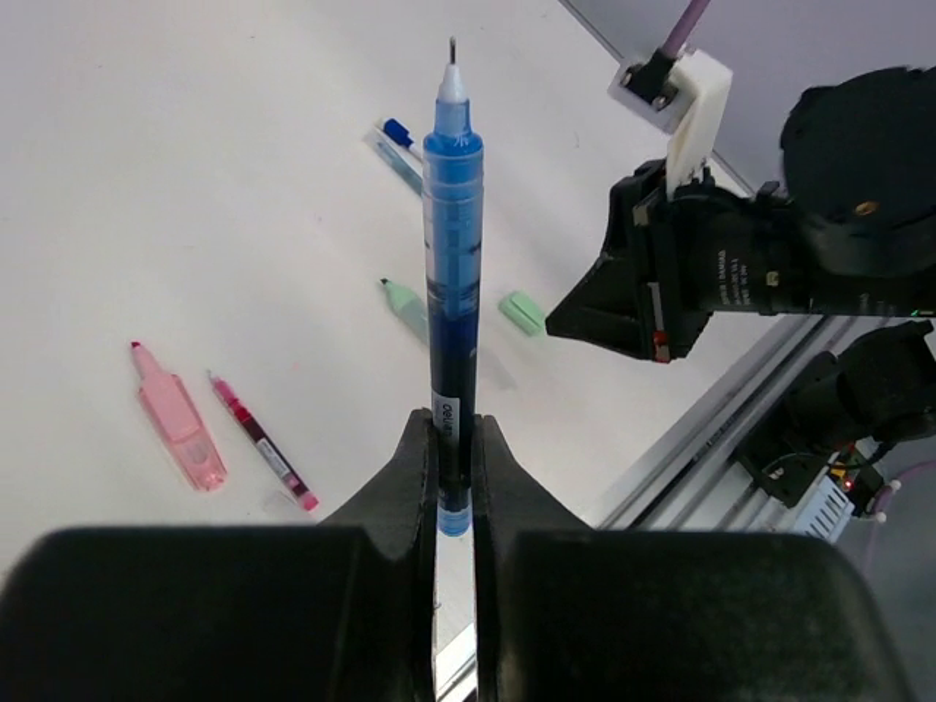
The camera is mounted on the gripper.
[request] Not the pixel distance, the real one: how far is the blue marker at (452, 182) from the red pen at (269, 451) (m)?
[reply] around 0.339 m
